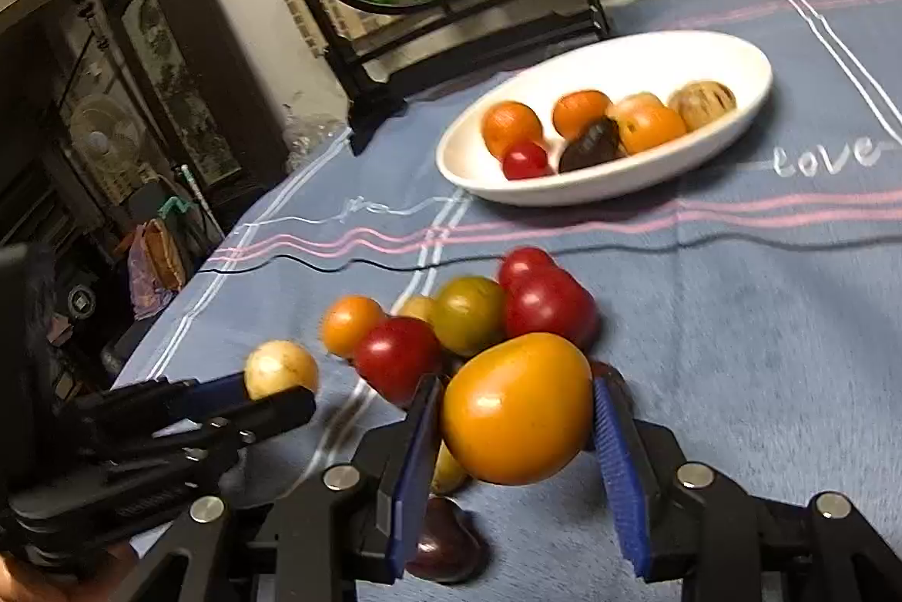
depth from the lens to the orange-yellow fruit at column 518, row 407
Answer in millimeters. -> 105mm
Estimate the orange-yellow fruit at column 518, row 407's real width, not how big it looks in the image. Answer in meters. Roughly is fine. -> 0.04m
